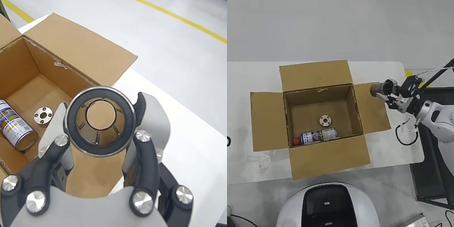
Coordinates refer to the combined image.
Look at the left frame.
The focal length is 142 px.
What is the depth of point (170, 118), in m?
0.431
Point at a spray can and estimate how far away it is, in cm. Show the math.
Position in the image: (9, 123)
Edges: (0, 131), (17, 114)
Apparent size = sqrt((17 - 0)^2 + (131 - 114)^2) = 24 px
True size ≈ 5.9 cm
Depth = focal length * true size / apparent size = 142 * 5.9 / 24 = 34.9 cm
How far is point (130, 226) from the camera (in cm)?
5.0
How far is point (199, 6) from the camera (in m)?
1.982
